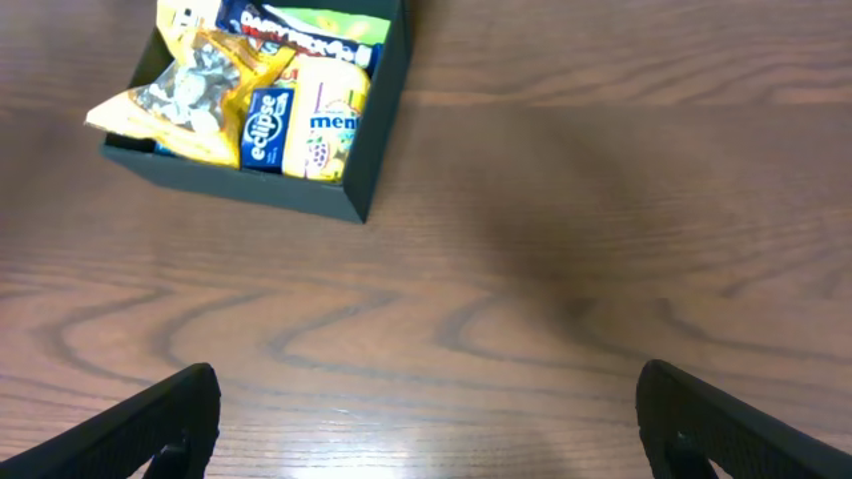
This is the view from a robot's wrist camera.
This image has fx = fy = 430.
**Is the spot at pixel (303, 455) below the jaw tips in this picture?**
yes

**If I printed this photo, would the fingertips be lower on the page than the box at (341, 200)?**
yes

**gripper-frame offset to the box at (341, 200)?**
left by 62 millimeters / down by 38 millimeters / forward by 233 millimeters

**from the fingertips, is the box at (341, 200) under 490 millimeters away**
yes

